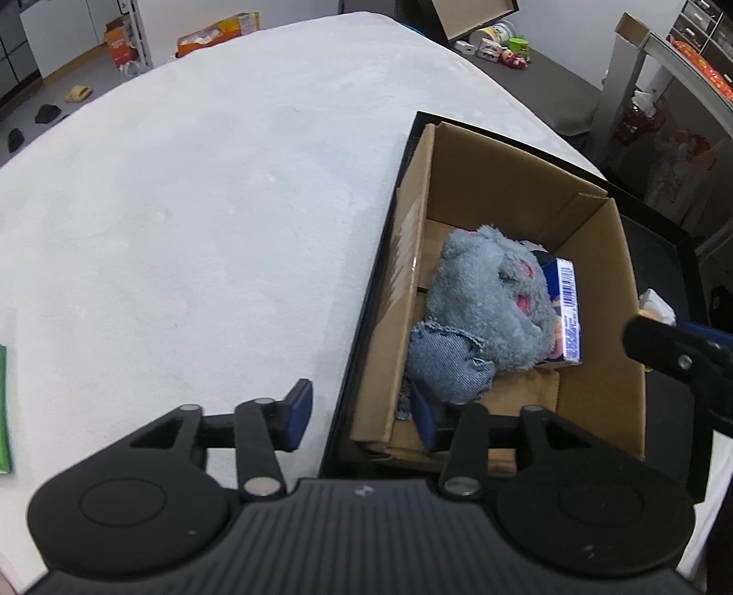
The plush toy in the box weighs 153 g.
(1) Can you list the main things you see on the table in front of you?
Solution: Black tray, cardboard box, plush toy, small carton
(2) In this picture, how far from the camera is the grey plush toy at 490,298? Roughly is fine.
Solution: 0.17m.
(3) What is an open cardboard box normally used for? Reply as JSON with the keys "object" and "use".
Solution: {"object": "open cardboard box", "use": "holding, storing or carrying items"}
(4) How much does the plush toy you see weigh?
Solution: The plush toy weighs 153 g.
(5) How far away does the blue-and-white carton at 568,315 sit from the point where this was shot? Roughly is fine.
Solution: 0.19m.
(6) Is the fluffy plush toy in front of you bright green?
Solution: No, the fluffy plush toy is grey, not bright green.
